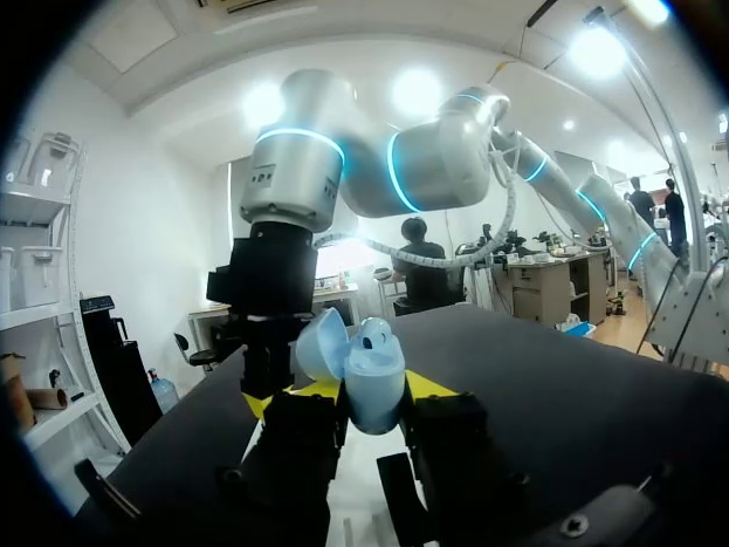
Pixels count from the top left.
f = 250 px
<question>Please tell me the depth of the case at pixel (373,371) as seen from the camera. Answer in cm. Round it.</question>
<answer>8 cm</answer>
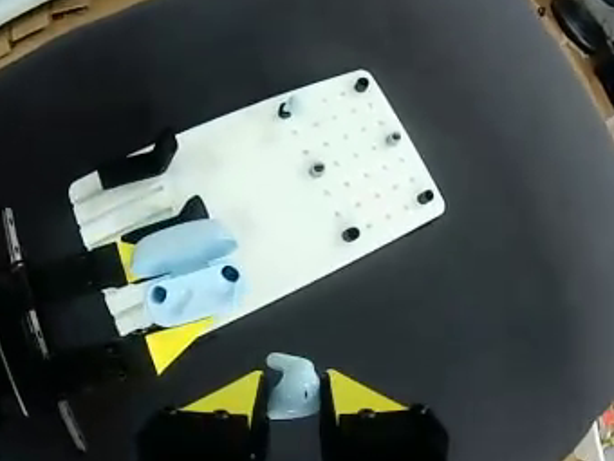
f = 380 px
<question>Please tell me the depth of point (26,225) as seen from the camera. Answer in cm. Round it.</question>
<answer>27 cm</answer>
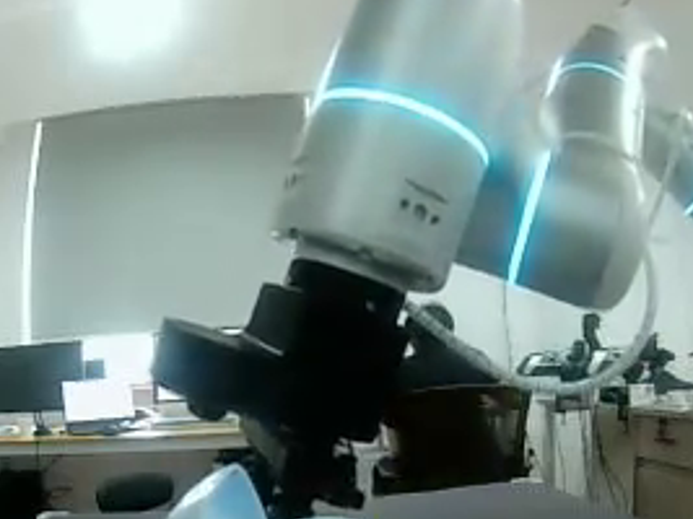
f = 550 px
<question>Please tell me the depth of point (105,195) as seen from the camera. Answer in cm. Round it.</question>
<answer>267 cm</answer>
